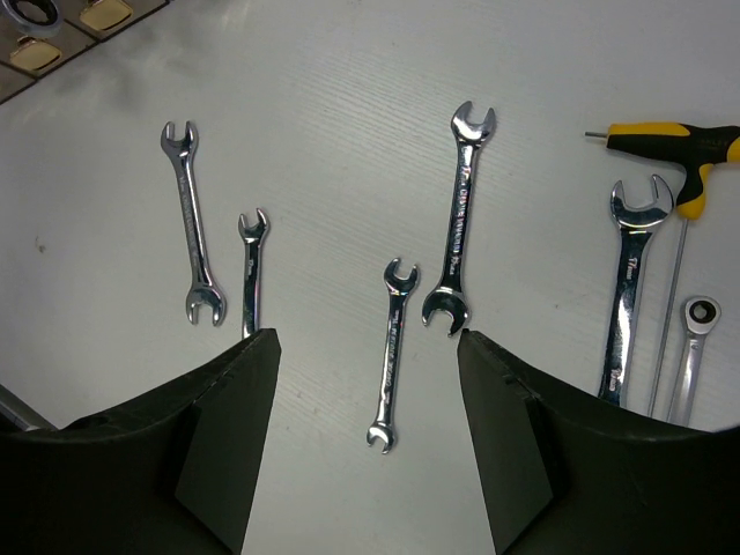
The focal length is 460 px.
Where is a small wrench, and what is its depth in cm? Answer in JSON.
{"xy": [392, 353], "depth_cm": 31.6}
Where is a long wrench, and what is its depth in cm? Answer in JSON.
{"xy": [630, 290], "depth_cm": 27.3}
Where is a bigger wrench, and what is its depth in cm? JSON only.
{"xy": [453, 221], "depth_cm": 30.5}
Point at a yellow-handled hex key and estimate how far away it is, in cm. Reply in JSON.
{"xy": [682, 152], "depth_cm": 25.8}
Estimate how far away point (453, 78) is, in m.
0.310
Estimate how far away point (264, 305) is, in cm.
34.8
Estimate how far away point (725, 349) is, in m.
0.259
